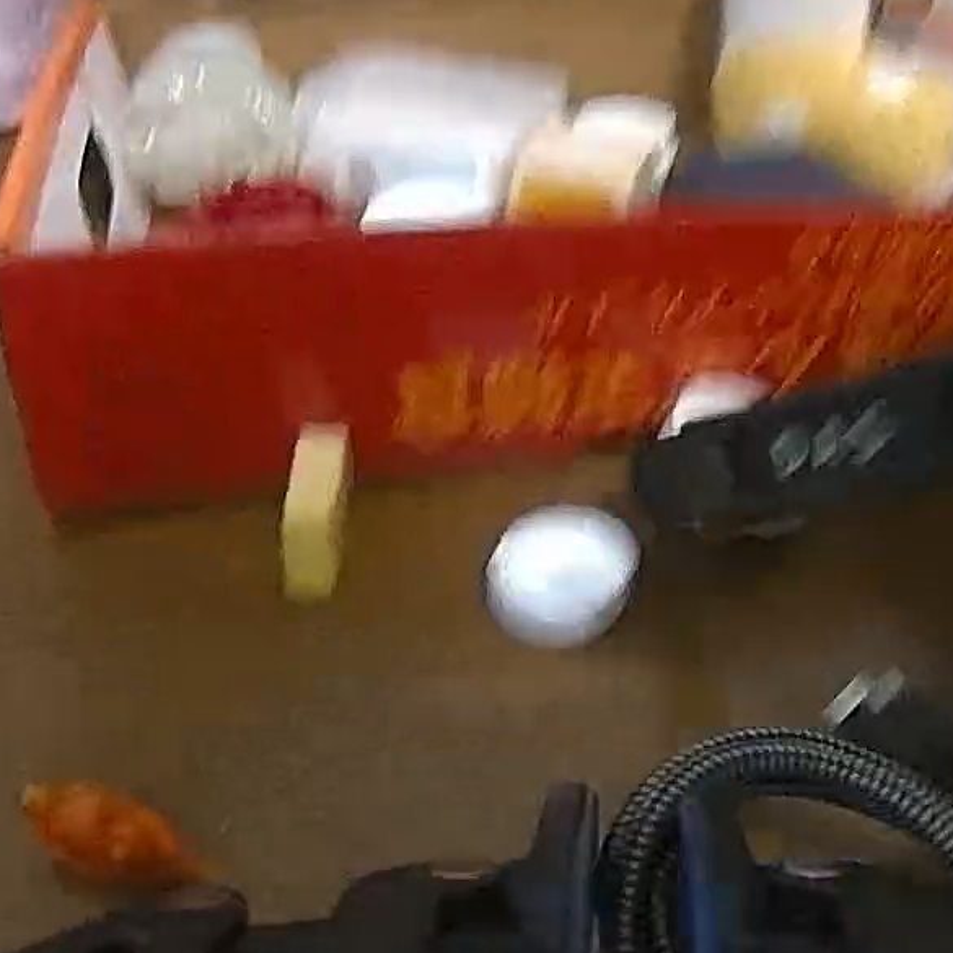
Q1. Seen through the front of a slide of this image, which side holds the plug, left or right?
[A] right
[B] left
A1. [A] right

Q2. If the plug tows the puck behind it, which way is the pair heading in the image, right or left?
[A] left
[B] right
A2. [B] right

